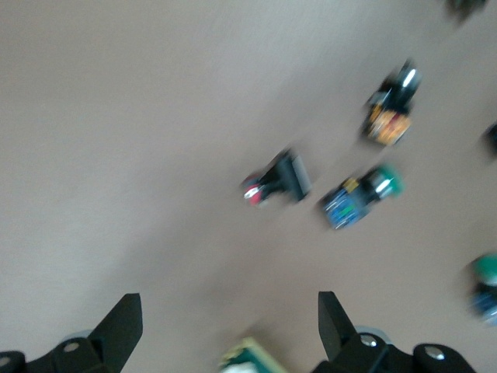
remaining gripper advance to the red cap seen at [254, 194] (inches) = 6.3
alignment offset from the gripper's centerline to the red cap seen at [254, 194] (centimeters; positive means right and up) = (1.6, 3.4)
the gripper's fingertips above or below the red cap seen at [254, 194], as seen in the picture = below
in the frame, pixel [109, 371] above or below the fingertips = below
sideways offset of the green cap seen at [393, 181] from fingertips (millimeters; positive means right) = 160
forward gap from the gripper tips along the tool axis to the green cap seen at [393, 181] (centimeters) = 15.1
